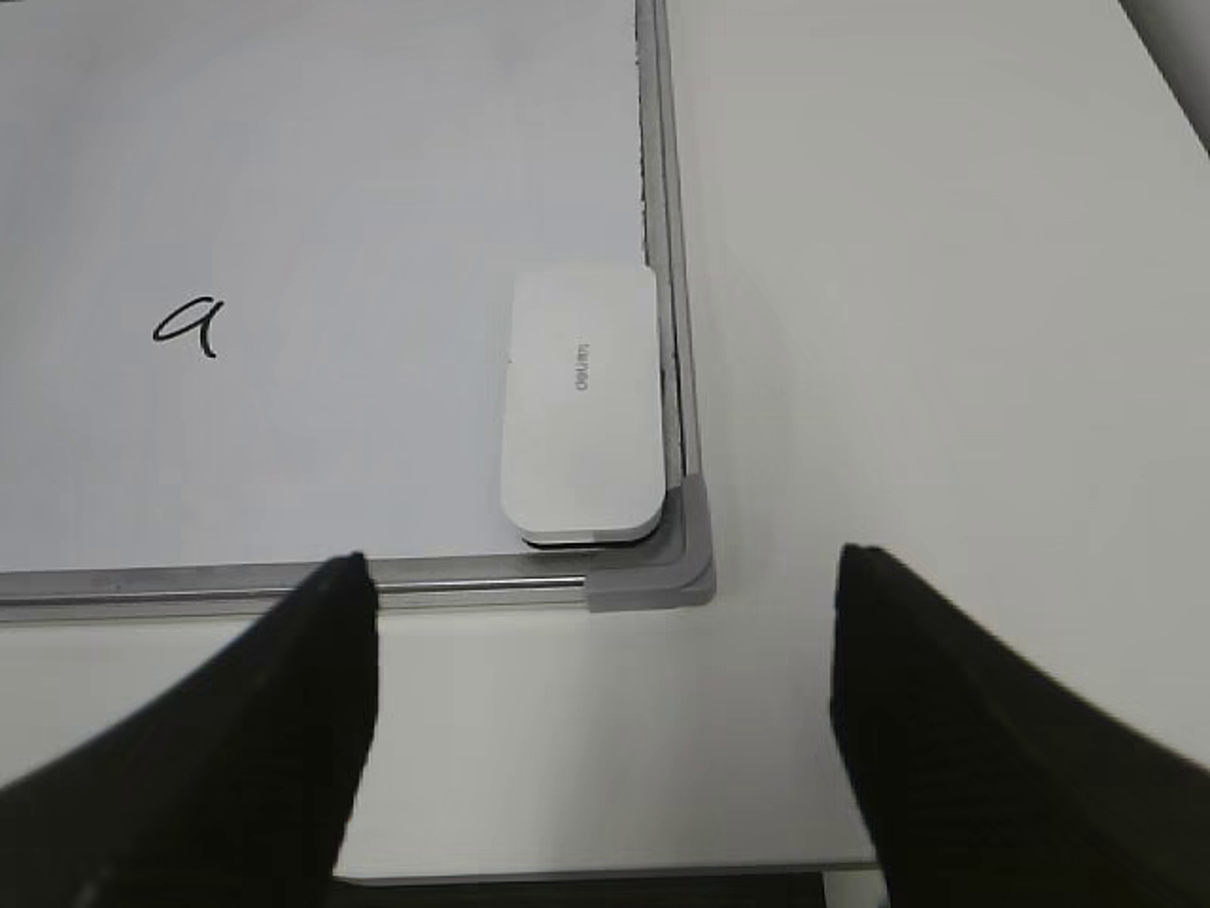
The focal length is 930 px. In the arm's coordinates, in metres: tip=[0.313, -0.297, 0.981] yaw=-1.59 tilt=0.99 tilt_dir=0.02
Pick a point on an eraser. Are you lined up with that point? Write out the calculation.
Eraser: at (581, 401)
Spot straight below the gripper: (624, 851)
Offset right in the picture ~ -0.014 m
Offset up in the picture ~ 0.169 m
Picture right, in the arm's axes = (cos(yaw), sin(yaw)) = (cos(-1.59), sin(-1.59)) = (-0.019, -1.000)
Picture up, in the arm's axes = (-sin(yaw), cos(yaw)) = (1.000, -0.019)
Move = offset right * picture right + offset up * picture up = -0.014 * (-0.019, -1.000) + 0.169 * (1.000, -0.019) = (0.169, 0.011) m
Goal = tip + move = (0.313, -0.297) + (0.169, 0.011) = (0.482, -0.286) m
Distance to move = sqrt(0.169**2 + 0.011**2) = 0.169 m
Lined up (within 0.02 m)? 0.169 >= 0.02, so no
